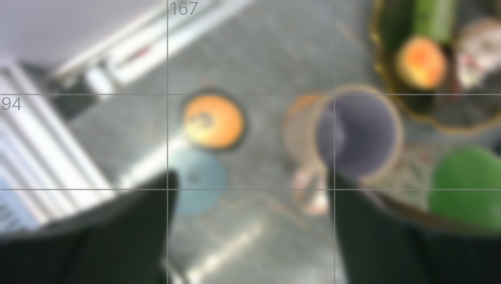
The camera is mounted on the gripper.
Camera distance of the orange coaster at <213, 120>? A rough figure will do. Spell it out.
Thirty-three centimetres.

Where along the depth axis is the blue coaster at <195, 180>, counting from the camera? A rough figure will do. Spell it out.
Thirty-three centimetres.

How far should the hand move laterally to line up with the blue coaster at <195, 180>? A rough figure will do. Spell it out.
Left by seven centimetres.

